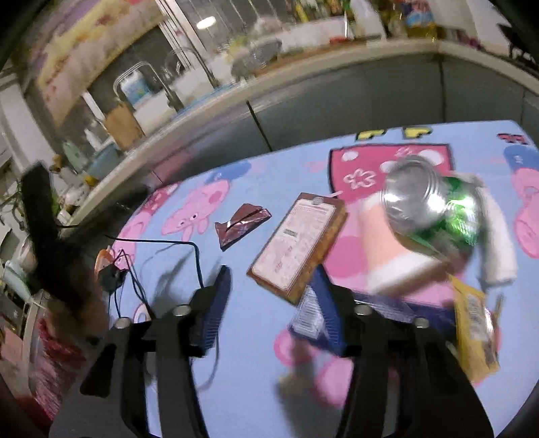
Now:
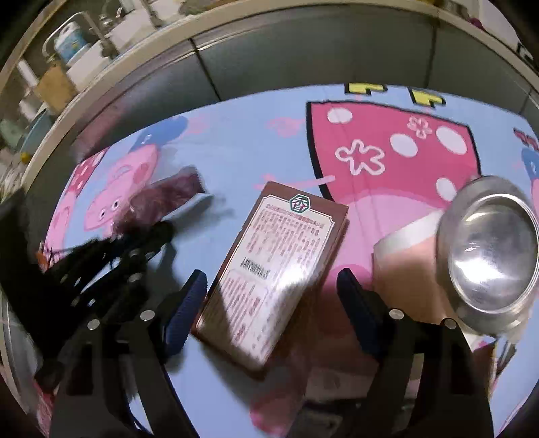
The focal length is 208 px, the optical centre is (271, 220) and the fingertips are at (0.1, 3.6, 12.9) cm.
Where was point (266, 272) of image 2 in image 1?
[296, 233]
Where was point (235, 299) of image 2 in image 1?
[277, 249]
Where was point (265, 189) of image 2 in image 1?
[299, 196]
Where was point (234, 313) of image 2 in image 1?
[276, 257]
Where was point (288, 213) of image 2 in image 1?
[310, 206]
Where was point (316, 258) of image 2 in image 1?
[323, 225]
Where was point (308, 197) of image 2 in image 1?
[322, 198]
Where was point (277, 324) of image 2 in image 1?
[300, 258]
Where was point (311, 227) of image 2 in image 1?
[322, 211]
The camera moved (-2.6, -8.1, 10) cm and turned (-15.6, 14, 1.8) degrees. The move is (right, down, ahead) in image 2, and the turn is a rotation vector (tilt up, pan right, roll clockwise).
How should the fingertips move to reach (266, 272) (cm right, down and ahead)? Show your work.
Same point in image 1: (296, 233)
Lens distortion: small
Corrected for the turn = (296, 233) rotated by (15.6, -14, -1.8) degrees = (244, 175)
Disparity in y = 175 − 272 = -97 px
Pixels from centre = 175 − 220 = -45 px
Depth = (focal length × move down − pixels from centre × move ahead) ÷ disparity = (208 × (-8.1) − (-45) × 10) ÷ (-97) = (-1684.8 − (-450)) ÷ (-97) = -1234.8 ÷ (-97) = 12.7 cm
Right of the camera = (x − centre x) × depth ÷ focal length = (266 − 271) × 12.7 ÷ 208 = -0.3 cm
Down from the camera = (y − centre y) × depth ÷ focal length = (272 − 220) × 12.7 ÷ 208 = 3.2 cm
Offset = (right, down, depth) − fingertips = (-0.3, 3.2, 12.7) − (0.1, 3.6, 12.9) = (-0.4, -0.4, -0.2) cm
Would the fingertips close on that exact spot? yes
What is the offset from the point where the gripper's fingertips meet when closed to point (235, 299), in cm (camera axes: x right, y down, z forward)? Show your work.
Same point in image 1: (277, 249)
Lens distortion: small
Corrected for the turn = (277, 249) rotated by (15.6, -14, -1.8) degrees = (225, 192)
Disparity in y = 192 − 299 = -107 px
Pixels from centre = 192 − 220 = -28 px
Depth = (focal length × move down − pixels from centre × move ahead) ÷ disparity = (208 × (-8.1) − (-28) × 10) ÷ (-107) = (-1684.8 − (-280)) ÷ (-107) = -1404.8 ÷ (-107) = 13.1 cm
Right of the camera ≈ -2.4 cm
Down from the camera ≈ 5.3 cm
Offset = (right, down, depth) − fingertips = (-2.4, 5.3, 13.1) − (0.1, 3.6, 12.9) = (-2.5, 1.7, 0.2) cm
Would the fingertips close on that exact spot? maybe
